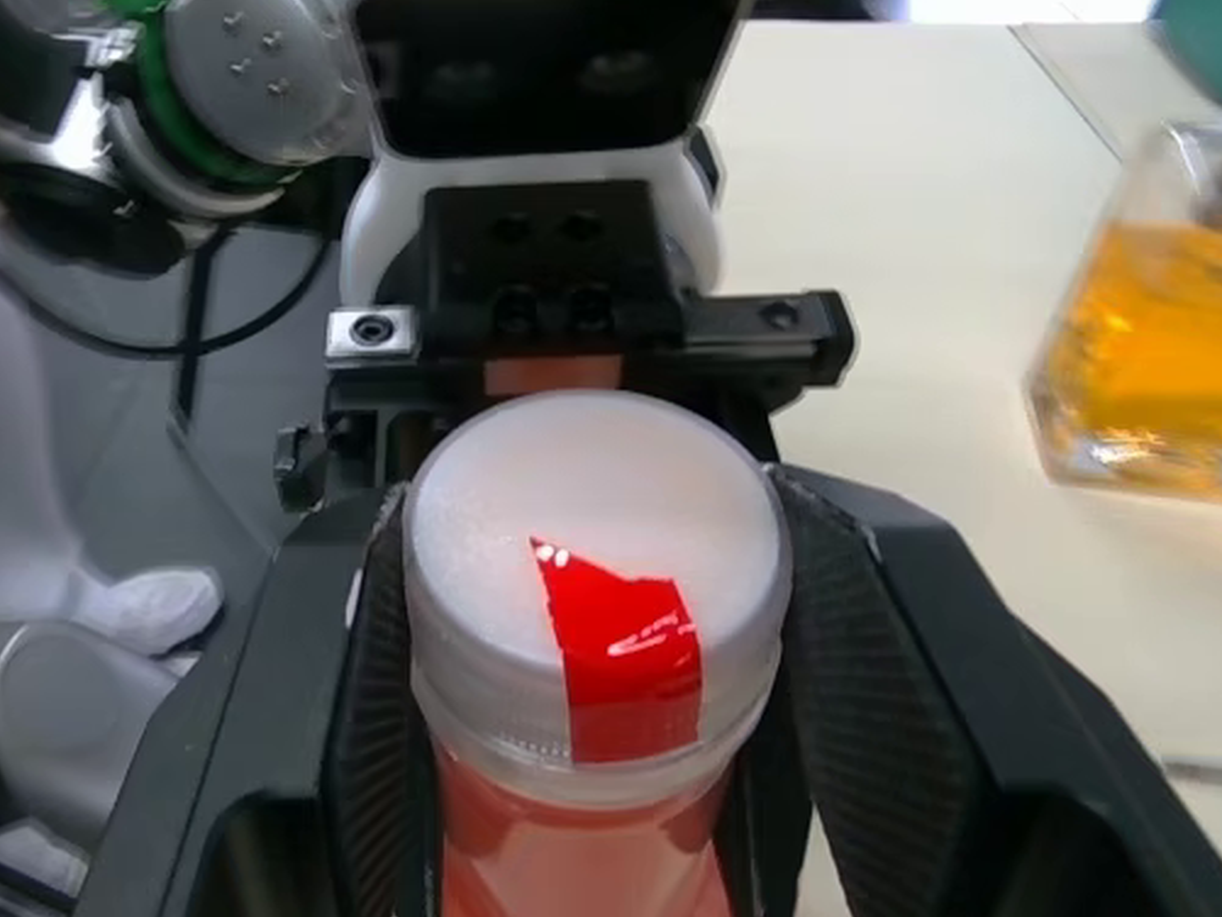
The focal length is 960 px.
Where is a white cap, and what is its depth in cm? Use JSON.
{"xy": [620, 484], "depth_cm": 9.4}
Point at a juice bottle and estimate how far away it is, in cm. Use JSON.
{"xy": [598, 559], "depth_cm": 8.6}
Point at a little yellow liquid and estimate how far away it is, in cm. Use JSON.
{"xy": [1157, 376], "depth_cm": 30.3}
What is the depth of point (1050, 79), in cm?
55.6
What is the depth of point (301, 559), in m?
0.078
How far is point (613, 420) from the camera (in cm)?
10.5
